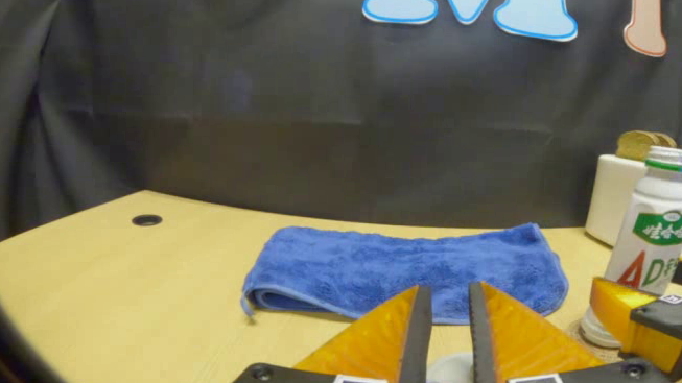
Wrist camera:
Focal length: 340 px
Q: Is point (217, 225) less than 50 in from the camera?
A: Yes
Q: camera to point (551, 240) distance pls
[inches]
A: 20.6 in
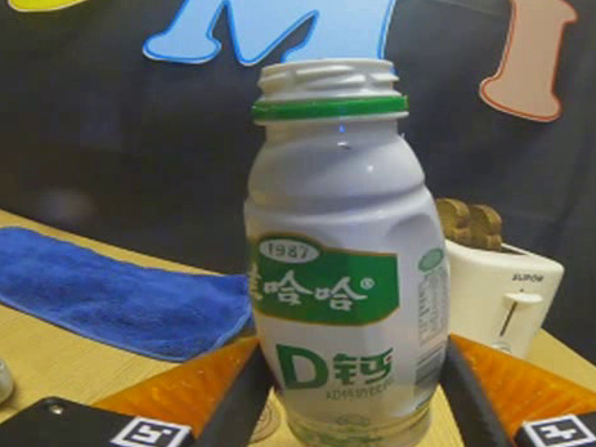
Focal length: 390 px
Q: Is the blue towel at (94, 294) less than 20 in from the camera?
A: Yes
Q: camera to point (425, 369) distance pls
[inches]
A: 4.5 in
